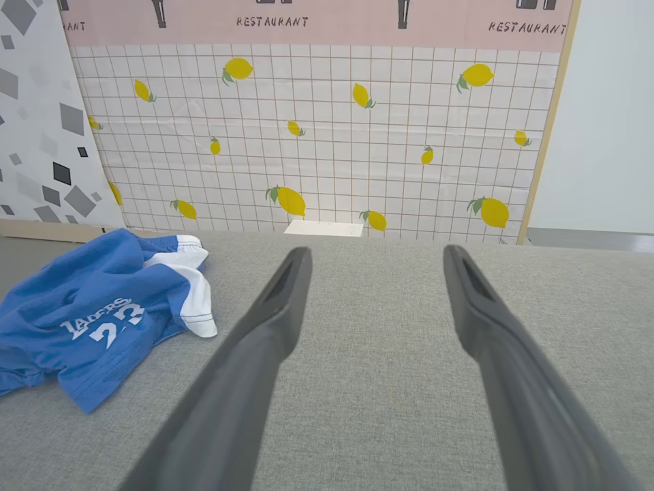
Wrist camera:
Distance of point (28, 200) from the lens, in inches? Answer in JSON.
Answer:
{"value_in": 46.3}
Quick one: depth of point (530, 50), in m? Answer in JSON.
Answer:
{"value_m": 0.681}
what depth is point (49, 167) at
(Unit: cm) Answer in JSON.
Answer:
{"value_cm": 108.2}
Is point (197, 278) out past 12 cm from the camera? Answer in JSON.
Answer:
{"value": true}
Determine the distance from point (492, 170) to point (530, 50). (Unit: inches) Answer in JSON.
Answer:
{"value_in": 11.3}
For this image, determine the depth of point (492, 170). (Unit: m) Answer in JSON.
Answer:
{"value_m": 0.825}
